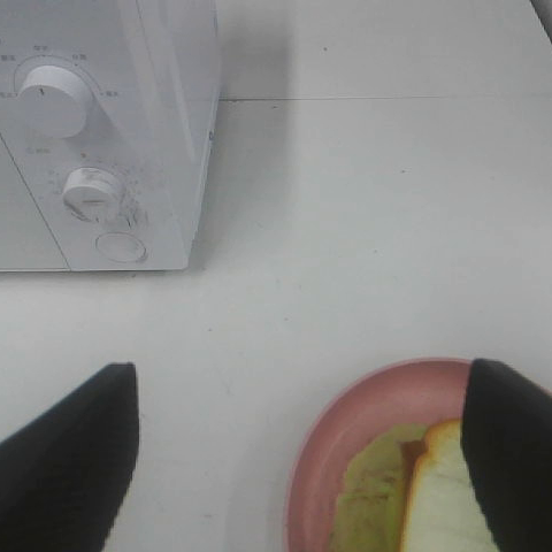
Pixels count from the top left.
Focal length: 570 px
[request] Which way, and how far, should the hand shift sideways to be centered on the round white dial at pixel (x=54, y=98)? Report lengths in metres. Just the number. Positive means right.
[reply] -0.128
[request] Which way, and how far, should the hand shift sideways to be centered on the round pink plate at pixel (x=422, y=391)? Report lengths in metres. Just the number. Use signs: + is right.
[reply] +0.087
[request] Which way, and how far, should the hand shift sideways to be centered on the button at pixel (x=121, y=247)? Report lengths in metres. Just the number. Count right as positive.
[reply] -0.129
[request] Question for the scene: gripper goes 0.09 meters ahead in its facing direction — is the round pink plate still beyond it? Reply YES or NO.
[reply] YES
[request] how far forward must the claw go to be level with the round white dial at pixel (x=54, y=98)
Report lengths in metres. Just the number.
[reply] 0.224
[request] I'm the arm. In my wrist camera, how far is the round white dial at pixel (x=54, y=98) above or below where I'm pointing? Report lengths in metres. Just the number. Use signs: + is up.
[reply] +0.039
